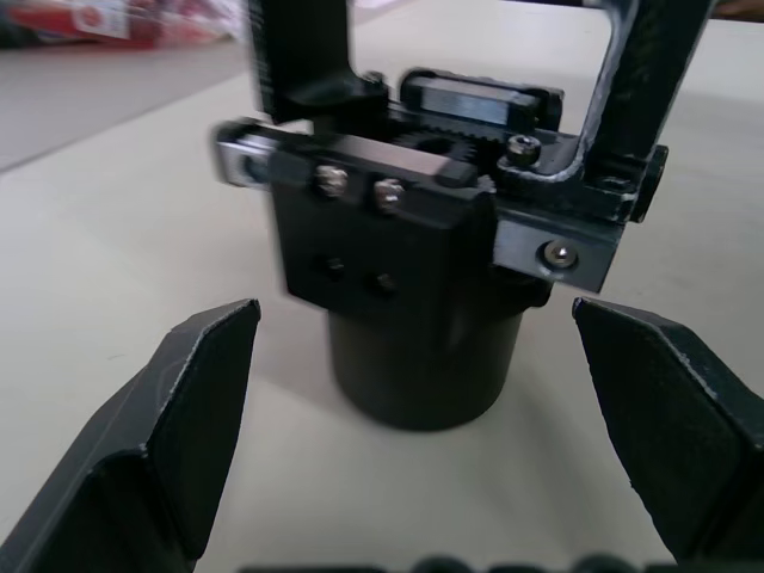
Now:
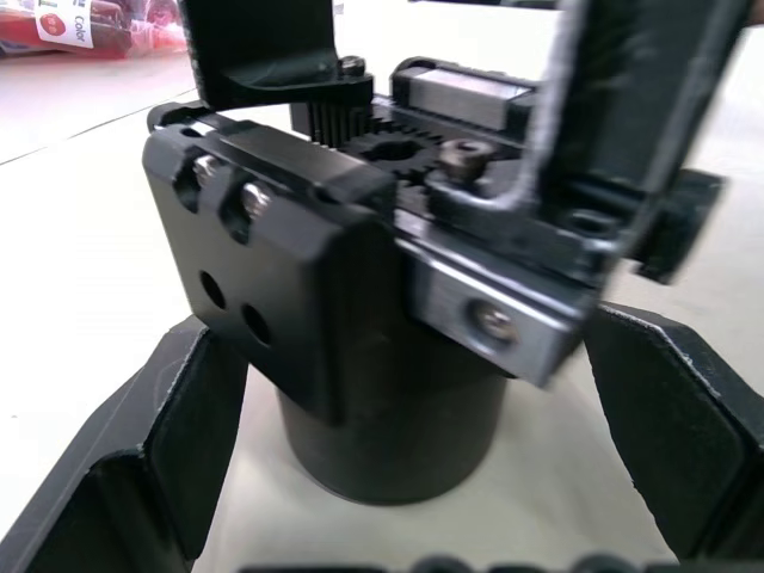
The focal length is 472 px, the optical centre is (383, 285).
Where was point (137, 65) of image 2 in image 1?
[166, 54]
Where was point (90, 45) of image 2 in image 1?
[123, 36]
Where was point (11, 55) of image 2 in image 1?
[49, 44]
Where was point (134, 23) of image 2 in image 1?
[165, 14]
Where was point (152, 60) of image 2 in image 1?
[180, 50]
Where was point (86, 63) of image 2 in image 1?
[118, 52]
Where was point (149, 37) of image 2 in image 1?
[179, 28]
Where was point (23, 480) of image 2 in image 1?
hidden
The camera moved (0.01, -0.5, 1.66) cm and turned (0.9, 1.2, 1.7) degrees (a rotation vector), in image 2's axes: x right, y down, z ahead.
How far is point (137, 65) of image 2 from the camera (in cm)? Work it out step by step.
Match in image 1: (166, 54)
Lens distortion: small
Corrected for the turn = (166, 54) rotated by (-0.9, -1.2, -1.7) degrees = (149, 68)
Disparity in x = 149 − 137 = 12 px
Pixels from centre = 149 − 383 = -234 px
Depth = (focal length × move right − pixels from centre × move ahead) / disparity = (472 × 0.01 − (-234) × 1.66) / 12 = (4.72 − (-388.44)) / 12 = 393.16 / 12 = 32.8 cm
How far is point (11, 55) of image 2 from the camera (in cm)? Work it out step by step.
Match in image 1: (49, 44)
Lens distortion: small
Corrected for the turn = (49, 44) rotated by (-0.9, -1.2, -1.7) degrees = (30, 60)
Disparity in x = 30 − 11 = 19 px
Pixels from centre = 30 − 383 = -353 px
Depth = (focal length × move right − pixels from centre × move ahead) / disparity = (472 × 0.01 − (-353) × 1.66) / 19 = (4.72 − (-585.98)) / 19 = 590.7 / 19 = 31.1 cm
